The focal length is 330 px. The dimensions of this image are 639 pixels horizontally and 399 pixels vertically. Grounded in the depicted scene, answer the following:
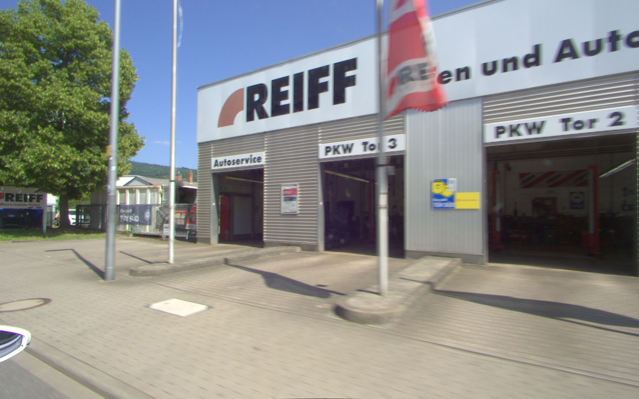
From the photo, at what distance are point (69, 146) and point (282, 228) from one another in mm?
10605

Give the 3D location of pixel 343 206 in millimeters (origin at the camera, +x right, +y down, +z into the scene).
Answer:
(1669, 48, 22668)

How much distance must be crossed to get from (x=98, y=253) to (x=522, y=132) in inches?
509

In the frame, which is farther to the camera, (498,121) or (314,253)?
(314,253)

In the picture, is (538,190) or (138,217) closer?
(538,190)

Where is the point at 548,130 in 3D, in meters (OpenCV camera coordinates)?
(5.47, -1.72, 7.82)

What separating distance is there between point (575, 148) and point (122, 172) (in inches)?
854

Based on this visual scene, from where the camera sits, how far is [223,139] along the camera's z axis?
1369cm

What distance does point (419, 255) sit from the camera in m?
9.32

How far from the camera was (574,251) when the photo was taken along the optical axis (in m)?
12.5

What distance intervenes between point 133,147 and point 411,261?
18.1 metres

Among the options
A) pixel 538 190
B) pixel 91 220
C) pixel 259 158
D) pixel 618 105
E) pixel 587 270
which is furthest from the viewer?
pixel 91 220

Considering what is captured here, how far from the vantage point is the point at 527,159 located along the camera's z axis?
52.1ft

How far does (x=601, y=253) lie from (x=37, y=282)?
16.8 metres

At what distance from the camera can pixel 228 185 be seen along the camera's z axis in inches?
622

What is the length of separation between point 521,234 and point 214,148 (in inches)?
563

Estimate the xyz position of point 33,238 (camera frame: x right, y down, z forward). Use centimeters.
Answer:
(-1227, 136, 1398)

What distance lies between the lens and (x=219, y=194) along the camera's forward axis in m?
14.4

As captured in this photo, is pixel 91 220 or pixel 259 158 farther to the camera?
pixel 91 220

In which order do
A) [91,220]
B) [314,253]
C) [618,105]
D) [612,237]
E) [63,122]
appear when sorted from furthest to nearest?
1. [91,220]
2. [63,122]
3. [612,237]
4. [314,253]
5. [618,105]

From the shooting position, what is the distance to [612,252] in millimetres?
12080

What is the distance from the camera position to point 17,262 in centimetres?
863

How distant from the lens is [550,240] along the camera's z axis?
48.6ft
